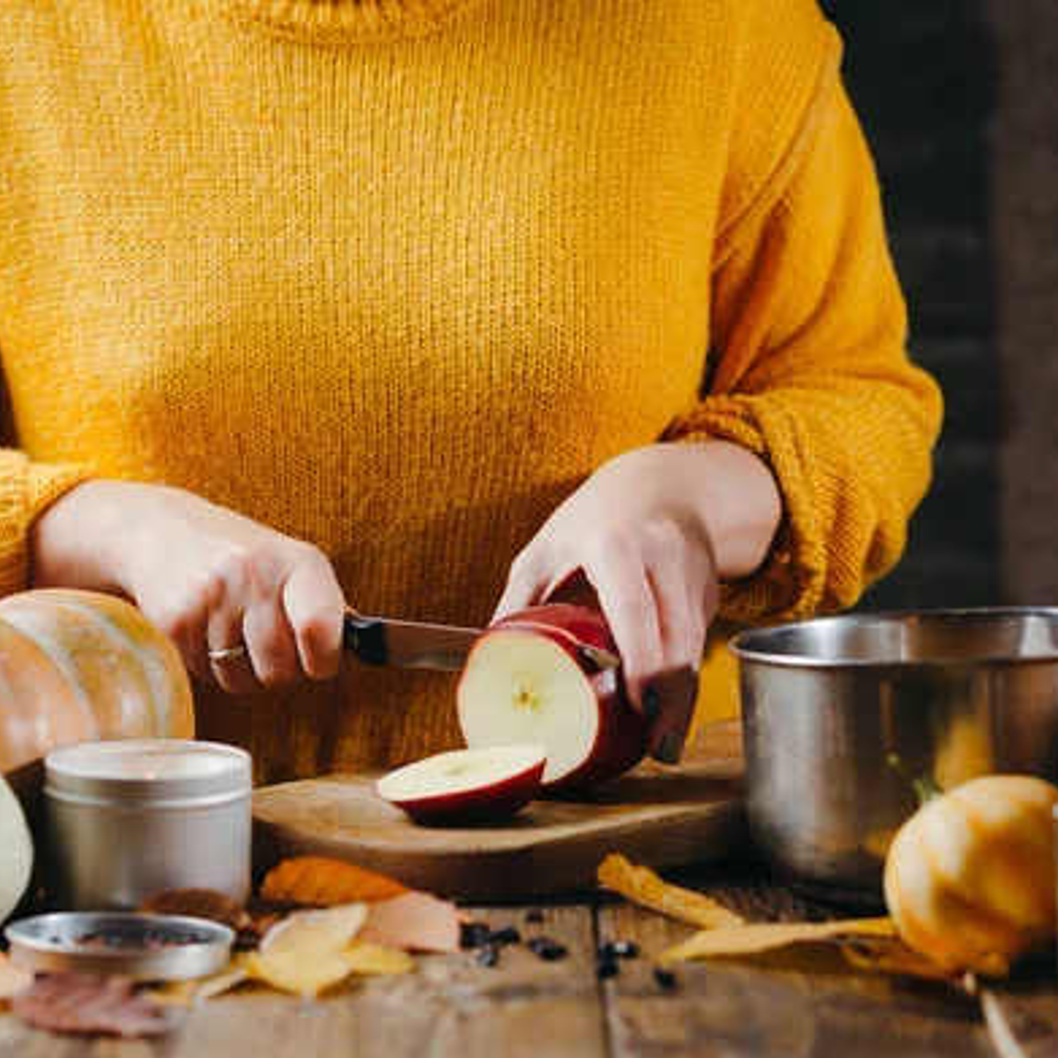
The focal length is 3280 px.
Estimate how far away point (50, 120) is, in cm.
177.5
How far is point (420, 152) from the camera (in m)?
1.772
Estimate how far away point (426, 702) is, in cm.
180.0
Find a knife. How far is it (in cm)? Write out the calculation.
Position in the image: (431, 645)
Endpoints: (347, 637), (621, 661)
Span in the image = √((621 − 347)² + (661 − 637)²) = 275 px
True span ≈ 13.6 cm
Depth = focal length × true span ÷ span in the image = 3280 × 13.6 ÷ 275 = 162.2 cm
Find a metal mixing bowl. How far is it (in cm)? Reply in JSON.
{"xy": [907, 715], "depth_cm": 130.4}
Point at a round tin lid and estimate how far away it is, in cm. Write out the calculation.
Position in the image: (120, 945)
Endpoints: (9, 943), (231, 948)
Span in the image = √((231 − 9)² + (948 − 943)²) = 222 px
True span ≈ 8.6 cm
Depth = focal length × true span ÷ span in the image = 3280 × 8.6 ÷ 222 = 127.1 cm
